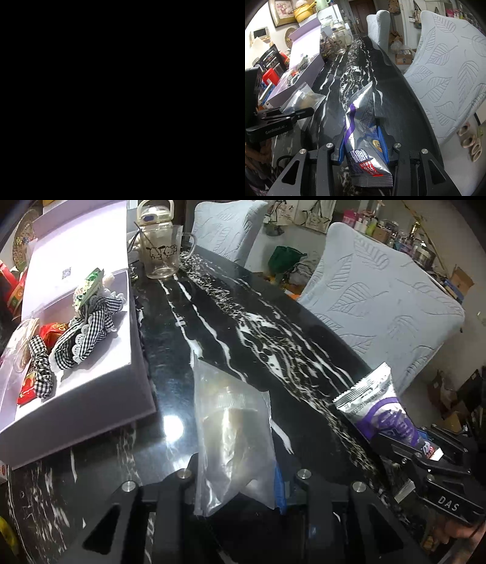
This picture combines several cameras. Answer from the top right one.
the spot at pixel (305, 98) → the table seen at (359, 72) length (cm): 15
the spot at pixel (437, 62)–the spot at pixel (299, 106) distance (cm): 47
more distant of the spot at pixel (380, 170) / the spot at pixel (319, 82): spot at pixel (319, 82)
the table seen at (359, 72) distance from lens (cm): 25
